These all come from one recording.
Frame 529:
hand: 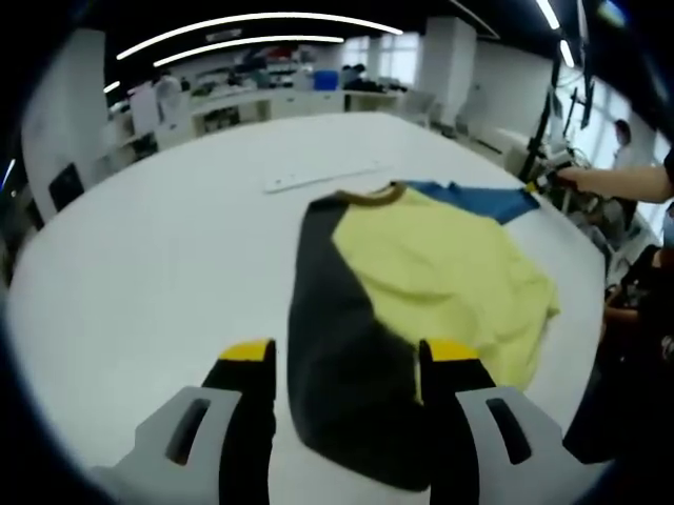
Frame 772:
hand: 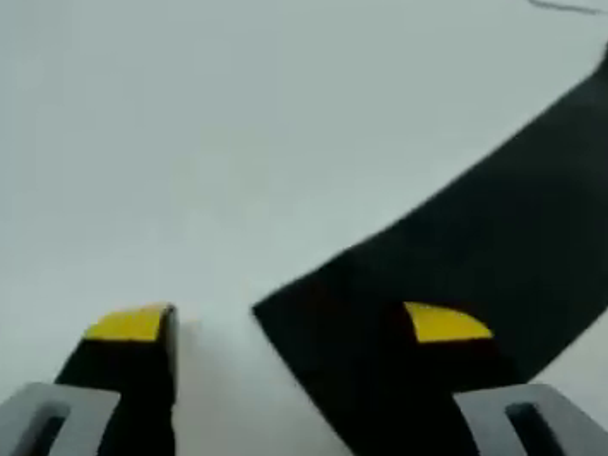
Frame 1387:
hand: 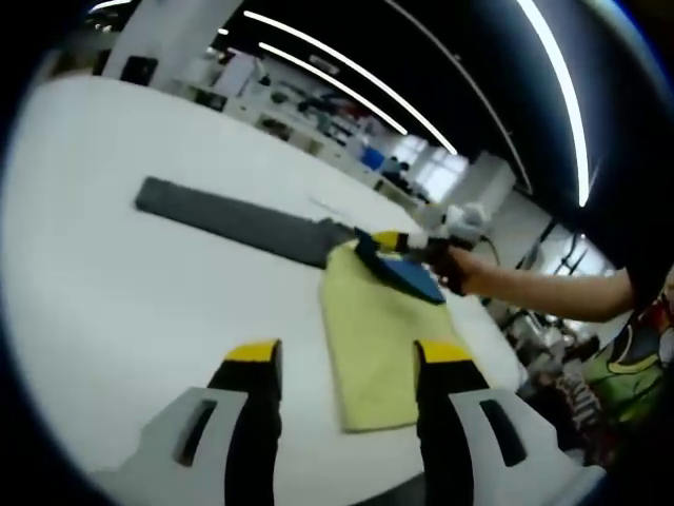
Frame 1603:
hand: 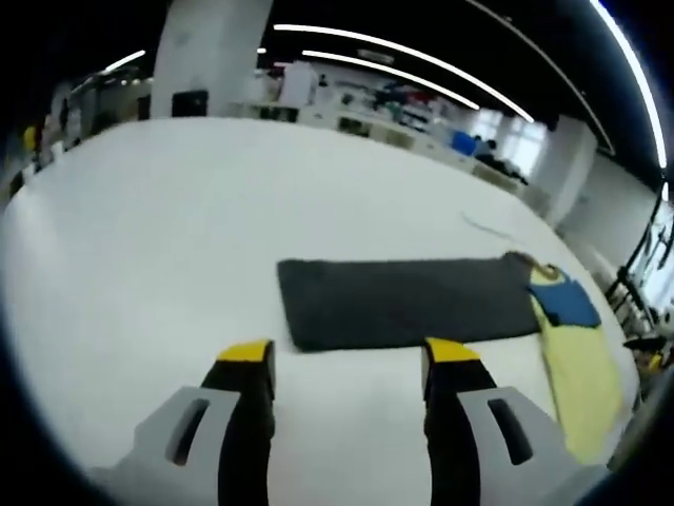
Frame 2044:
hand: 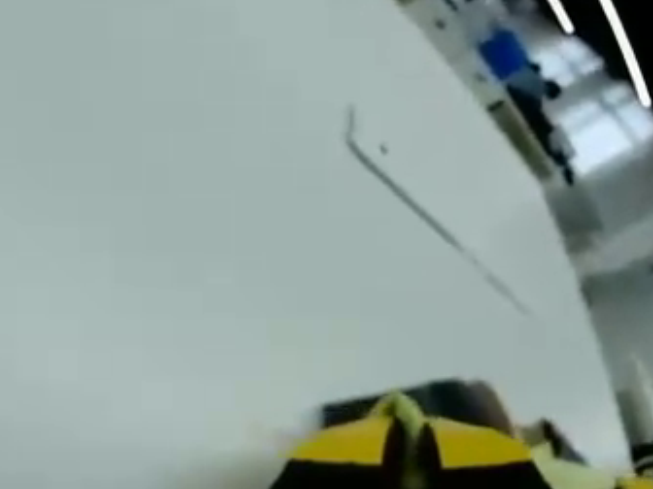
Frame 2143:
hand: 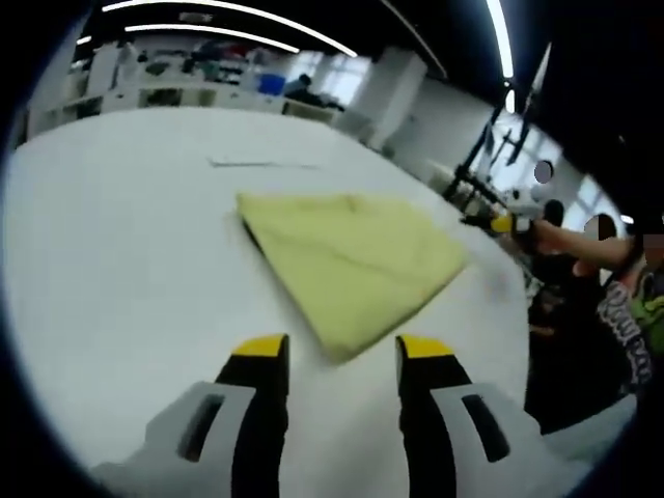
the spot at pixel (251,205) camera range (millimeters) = 237
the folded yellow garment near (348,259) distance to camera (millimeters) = 244
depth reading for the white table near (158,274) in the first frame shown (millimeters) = 224
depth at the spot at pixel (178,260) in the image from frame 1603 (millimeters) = 163
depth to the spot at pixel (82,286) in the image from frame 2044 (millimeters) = 102
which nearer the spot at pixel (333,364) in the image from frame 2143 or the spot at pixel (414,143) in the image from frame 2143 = spot at pixel (333,364) in the image from frame 2143
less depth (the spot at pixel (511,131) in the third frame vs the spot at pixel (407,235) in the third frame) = spot at pixel (407,235) in the third frame
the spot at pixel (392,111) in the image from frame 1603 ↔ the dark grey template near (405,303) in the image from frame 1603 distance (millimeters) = 6164
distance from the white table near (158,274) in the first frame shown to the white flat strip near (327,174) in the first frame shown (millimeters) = 347
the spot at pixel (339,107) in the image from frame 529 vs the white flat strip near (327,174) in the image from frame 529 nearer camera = white flat strip near (327,174) in the image from frame 529
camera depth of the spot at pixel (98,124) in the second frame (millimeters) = 171
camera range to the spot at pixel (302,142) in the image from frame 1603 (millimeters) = 584
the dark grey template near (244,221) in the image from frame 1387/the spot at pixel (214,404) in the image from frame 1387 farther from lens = dark grey template near (244,221) in the image from frame 1387
